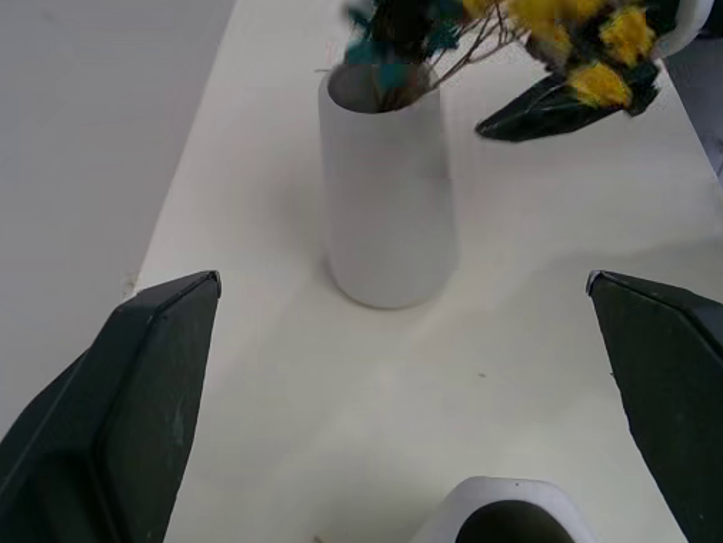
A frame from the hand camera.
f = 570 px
Question: What's the camera depth reading for the spot at <529, 23>, in meters?
Answer: 0.174 meters

Question: Camera distance of the spot at <152, 346>, in meters?
Answer: 0.072 meters

Question: Which has more distance from the camera: the spot at <185, 379> or the spot at <553, 530>?
Answer: The spot at <553, 530>

Question: How far is the spot at <529, 23> to the spot at <699, 173>, in meters?
Answer: 0.283 meters

Question: Is the spot at <476, 383> located more distant from the camera compared to the spot at <237, 16>? (Y/N)
Answer: N

